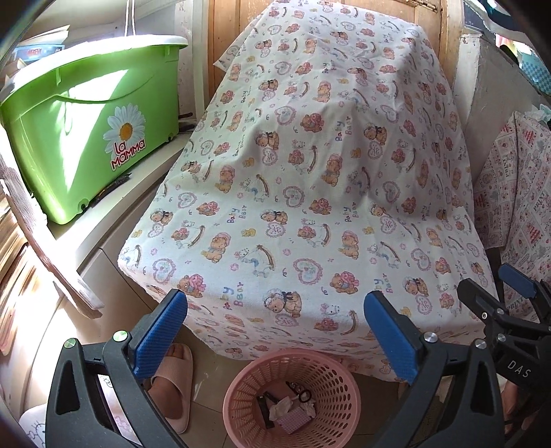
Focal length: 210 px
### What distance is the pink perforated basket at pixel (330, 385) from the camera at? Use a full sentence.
Measured from the camera, the pink perforated basket at pixel (330, 385) is 36.1 cm away.

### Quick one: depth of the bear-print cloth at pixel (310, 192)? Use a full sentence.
The camera is separated from the bear-print cloth at pixel (310, 192) by 31.9 cm.

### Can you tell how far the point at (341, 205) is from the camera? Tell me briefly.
The camera depth at the point at (341, 205) is 31.5 cm.

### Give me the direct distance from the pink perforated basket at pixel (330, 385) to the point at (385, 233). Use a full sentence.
The distance separating the pink perforated basket at pixel (330, 385) and the point at (385, 233) is roughly 34.8 cm.

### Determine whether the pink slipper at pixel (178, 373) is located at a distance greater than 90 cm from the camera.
no

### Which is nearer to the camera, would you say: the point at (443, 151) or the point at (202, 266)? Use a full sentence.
Looking at the point at (443, 151) and the point at (202, 266), the camera sits closer to the point at (202, 266).

